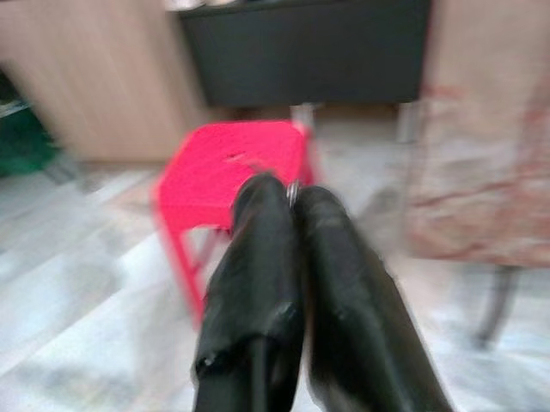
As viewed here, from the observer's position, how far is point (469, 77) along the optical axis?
446mm

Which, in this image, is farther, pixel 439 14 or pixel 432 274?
pixel 432 274

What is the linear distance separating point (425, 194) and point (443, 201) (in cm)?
3.2

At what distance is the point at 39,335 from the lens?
97.3 cm

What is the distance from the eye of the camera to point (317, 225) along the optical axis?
7.1 centimetres

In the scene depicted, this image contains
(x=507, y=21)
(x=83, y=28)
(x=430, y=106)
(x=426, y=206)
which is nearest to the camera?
(x=507, y=21)

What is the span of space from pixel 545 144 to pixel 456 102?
141mm

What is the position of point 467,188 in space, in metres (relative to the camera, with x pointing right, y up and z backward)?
(0.307, 0.019, -0.550)

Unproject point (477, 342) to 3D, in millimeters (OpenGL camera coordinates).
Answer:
(452, -316, -772)

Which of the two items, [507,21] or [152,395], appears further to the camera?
[152,395]

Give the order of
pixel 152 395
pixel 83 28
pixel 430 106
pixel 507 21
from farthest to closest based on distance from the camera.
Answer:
pixel 83 28 > pixel 152 395 > pixel 430 106 > pixel 507 21

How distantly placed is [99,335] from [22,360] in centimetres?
20.3

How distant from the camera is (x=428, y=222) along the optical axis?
0.612 meters

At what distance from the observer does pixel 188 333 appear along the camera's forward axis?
0.906 meters

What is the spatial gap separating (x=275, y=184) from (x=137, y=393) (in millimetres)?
925

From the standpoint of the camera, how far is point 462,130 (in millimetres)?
491

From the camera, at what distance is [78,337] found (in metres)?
0.947

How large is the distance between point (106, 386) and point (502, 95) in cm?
99.9

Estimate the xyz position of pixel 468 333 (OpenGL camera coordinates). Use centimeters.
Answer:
(44.2, -30.3, -78.8)

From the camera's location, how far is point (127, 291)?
1.034m

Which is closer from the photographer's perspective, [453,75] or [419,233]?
[453,75]

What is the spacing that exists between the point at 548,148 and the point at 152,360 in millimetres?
922

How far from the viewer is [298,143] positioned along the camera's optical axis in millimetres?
696
